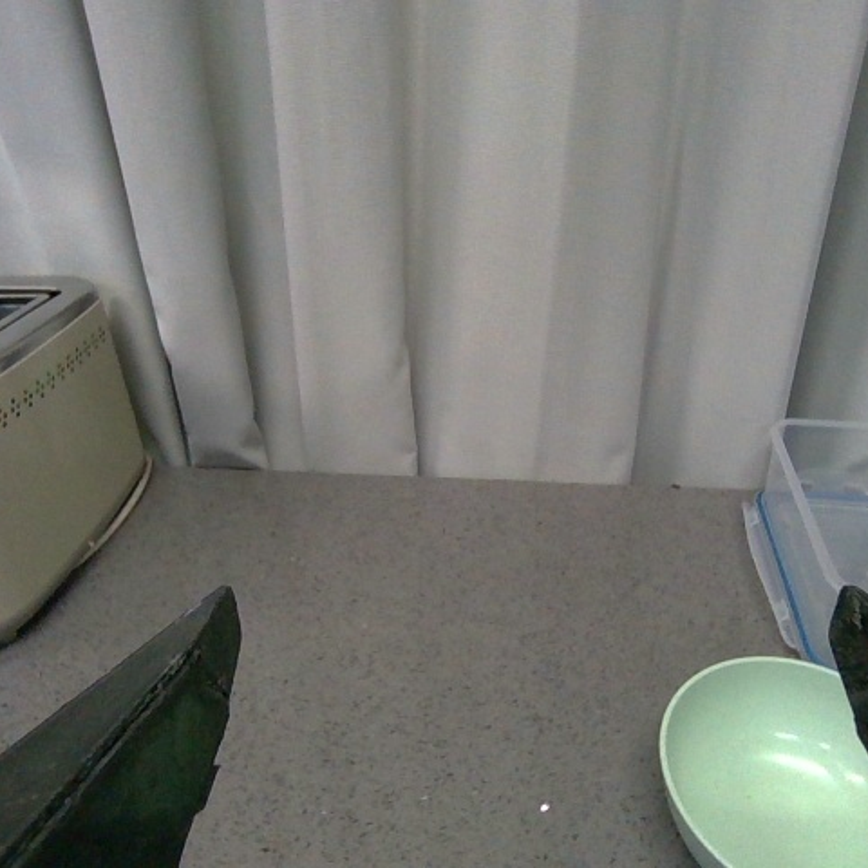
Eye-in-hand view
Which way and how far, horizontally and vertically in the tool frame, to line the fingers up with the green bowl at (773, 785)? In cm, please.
15.8 centimeters right / 28.1 centimeters down
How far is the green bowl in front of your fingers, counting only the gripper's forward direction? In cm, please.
16.4 centimeters
